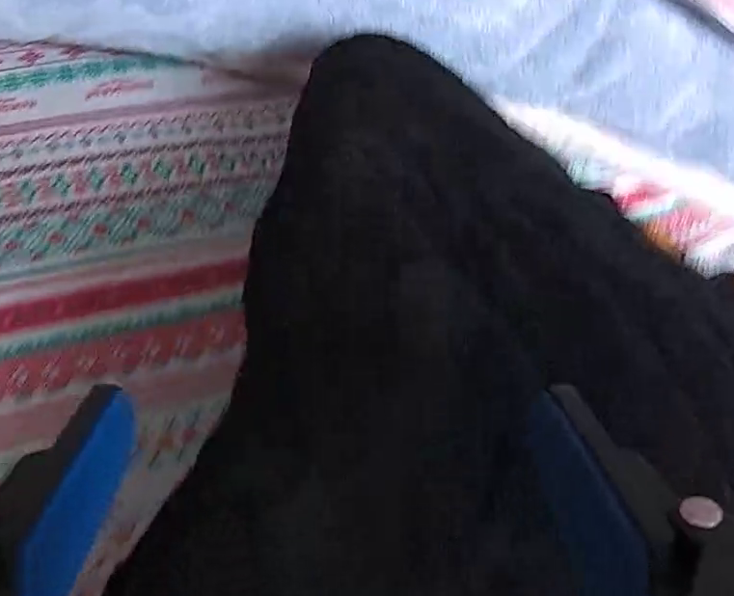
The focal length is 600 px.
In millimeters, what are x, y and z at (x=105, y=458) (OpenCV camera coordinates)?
(-47, 30, 98)

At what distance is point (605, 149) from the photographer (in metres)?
0.374

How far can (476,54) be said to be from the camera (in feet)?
1.052

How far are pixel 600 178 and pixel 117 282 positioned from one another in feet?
1.049

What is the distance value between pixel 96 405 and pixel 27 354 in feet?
0.355

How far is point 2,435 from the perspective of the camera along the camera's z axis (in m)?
0.169

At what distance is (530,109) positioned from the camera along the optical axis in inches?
13.62

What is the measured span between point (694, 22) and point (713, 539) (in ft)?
1.139

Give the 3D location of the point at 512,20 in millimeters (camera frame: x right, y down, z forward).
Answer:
(85, -157, 308)

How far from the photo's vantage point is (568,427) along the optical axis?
10.2cm

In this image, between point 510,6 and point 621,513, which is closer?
point 621,513

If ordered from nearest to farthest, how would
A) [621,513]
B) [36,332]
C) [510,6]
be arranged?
1. [621,513]
2. [36,332]
3. [510,6]

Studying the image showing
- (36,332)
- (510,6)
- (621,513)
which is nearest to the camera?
(621,513)

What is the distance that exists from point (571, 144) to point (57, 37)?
32.1cm

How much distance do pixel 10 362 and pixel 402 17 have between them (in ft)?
0.854

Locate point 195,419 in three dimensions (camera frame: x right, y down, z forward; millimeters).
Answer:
(-59, 43, 200)

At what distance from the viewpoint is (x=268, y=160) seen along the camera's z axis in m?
0.283

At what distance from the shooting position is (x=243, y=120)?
0.296m

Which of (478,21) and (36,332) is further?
(478,21)

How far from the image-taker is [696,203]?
16.74 inches

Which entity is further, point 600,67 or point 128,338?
point 600,67

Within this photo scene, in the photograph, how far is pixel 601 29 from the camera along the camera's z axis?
31.1 cm

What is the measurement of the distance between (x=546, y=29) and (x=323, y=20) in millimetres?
129
